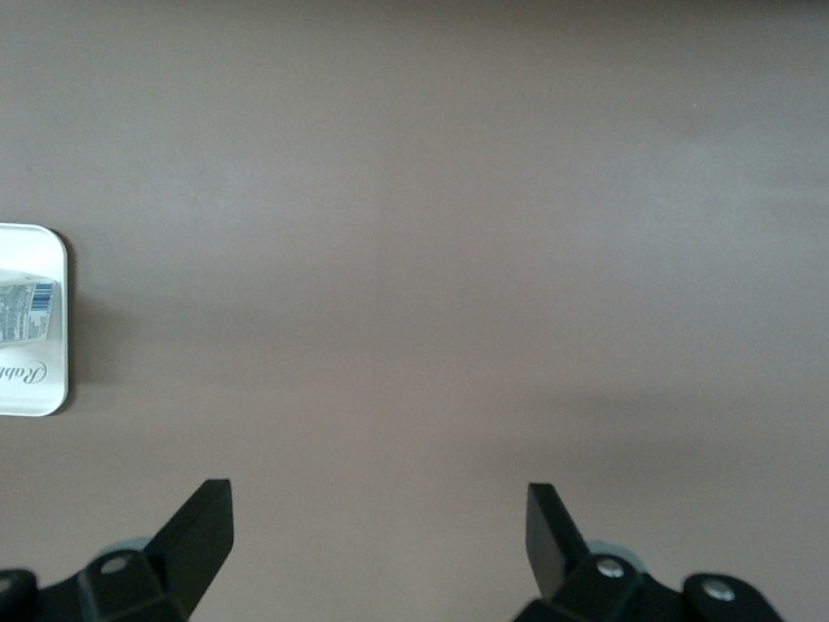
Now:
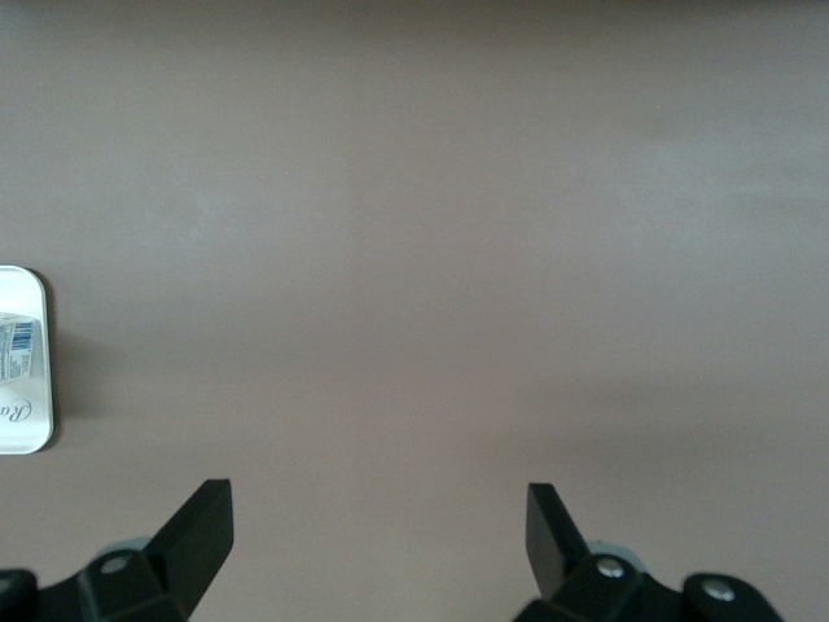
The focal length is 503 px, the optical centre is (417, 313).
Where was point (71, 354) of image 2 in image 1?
[90, 318]
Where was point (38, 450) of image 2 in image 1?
[50, 413]
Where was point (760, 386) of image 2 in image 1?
[778, 390]
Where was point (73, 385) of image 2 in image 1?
[89, 350]
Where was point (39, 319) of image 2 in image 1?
[59, 281]
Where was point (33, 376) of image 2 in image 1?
[50, 338]
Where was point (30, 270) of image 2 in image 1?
[53, 230]
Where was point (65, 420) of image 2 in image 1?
[80, 384]
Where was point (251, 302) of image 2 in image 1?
[275, 276]
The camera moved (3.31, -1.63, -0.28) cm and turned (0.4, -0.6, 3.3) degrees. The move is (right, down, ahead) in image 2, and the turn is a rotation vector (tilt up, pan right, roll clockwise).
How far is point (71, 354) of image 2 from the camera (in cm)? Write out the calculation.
In image 1: (90, 318)
Lens distortion: small
Corrected for the turn = (90, 318) rotated by (-0.4, 0.6, -3.3) degrees = (98, 340)
Shift in x = 98 − 71 = 27 px
Pixels from centre = 98 − 417 = -319 px
Depth = (focal length × move right − pixels from centre × move ahead) ÷ shift = (503 × 3.31 − (-319) × (-0.28)) ÷ 27 = (1664.93 − 89.32) ÷ 27 = 1575.61 ÷ 27 = 58.4 cm
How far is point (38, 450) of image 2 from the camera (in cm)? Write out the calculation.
In image 1: (50, 413)
Lens distortion: small
Corrected for the turn = (50, 413) rotated by (-0.4, 0.6, -3.3) degrees = (64, 437)
Shift in x = 64 − 38 = 26 px
Pixels from centre = 64 − 417 = -353 px
Depth = (focal length × move right − pixels from centre × move ahead) ÷ shift = (503 × 3.31 − (-353) × (-0.28)) ÷ 26 = (1664.93 − 98.84) ÷ 26 = 1566.09 ÷ 26 = 60.2 cm
